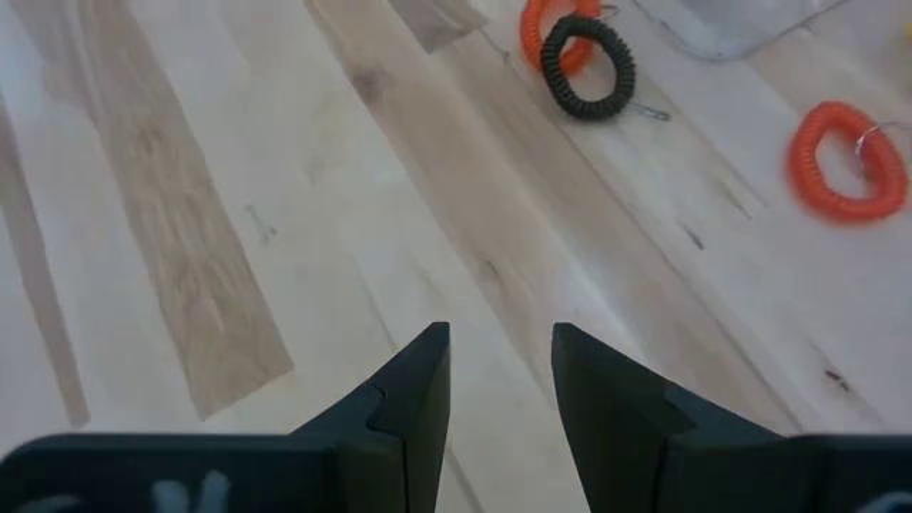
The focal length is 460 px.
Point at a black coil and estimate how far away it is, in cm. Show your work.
Position in the image: (574, 26)
Endpoints: (550, 33), (624, 106)
Apparent size = √((624 − 550)² + (106 − 33)²) = 104 px
Actual size ≈ 5.1 cm
Depth = focal length × actual size ÷ apparent size = 460 × 5.1 ÷ 104 = 22.6 cm
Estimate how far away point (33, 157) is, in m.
0.253
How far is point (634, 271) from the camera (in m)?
0.203
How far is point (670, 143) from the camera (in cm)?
22.1
